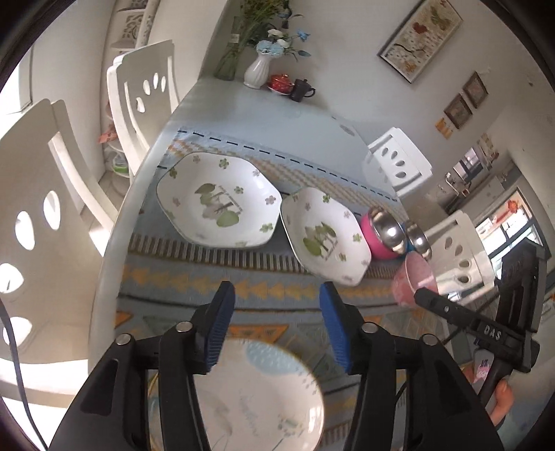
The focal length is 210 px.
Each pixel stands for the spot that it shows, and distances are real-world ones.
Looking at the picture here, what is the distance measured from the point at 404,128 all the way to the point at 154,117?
130.2 cm

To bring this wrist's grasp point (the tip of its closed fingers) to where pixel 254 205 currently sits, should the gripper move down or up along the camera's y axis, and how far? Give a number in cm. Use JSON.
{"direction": "up", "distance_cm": 7.8}

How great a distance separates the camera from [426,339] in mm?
64

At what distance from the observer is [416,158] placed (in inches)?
29.25

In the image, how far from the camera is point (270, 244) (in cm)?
33.4

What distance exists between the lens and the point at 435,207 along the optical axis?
3.475 metres

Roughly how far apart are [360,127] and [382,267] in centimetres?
93.8

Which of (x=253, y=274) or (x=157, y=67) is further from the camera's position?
(x=157, y=67)

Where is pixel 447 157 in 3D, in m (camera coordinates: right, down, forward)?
(1.363, -0.588, 1.198)

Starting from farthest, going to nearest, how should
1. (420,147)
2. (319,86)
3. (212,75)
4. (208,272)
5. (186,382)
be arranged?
(420,147)
(319,86)
(212,75)
(208,272)
(186,382)

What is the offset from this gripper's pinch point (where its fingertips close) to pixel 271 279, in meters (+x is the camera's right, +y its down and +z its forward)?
(-0.005, 0.034, 0.169)

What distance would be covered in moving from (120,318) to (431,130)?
166.5 centimetres

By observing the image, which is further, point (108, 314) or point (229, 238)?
point (229, 238)

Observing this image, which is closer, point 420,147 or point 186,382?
point 186,382

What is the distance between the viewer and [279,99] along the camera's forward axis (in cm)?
76.2

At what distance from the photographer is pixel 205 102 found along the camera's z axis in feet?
1.701

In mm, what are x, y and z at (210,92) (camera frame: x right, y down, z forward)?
(-213, -456, 571)

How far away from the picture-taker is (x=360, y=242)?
15.55 inches

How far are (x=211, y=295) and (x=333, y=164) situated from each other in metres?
0.505

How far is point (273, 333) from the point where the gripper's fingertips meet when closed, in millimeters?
158

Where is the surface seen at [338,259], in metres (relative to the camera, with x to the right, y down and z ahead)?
(0.113, 0.049, 0.368)

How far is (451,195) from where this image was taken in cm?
341.3

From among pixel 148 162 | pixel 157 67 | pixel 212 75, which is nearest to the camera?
pixel 148 162

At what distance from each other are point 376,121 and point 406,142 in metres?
0.295

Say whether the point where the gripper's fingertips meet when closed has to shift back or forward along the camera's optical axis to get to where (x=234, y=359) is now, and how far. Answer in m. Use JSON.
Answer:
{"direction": "forward", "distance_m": 0.074}

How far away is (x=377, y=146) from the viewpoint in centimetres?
94.0

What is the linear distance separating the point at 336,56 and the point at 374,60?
8.01 inches
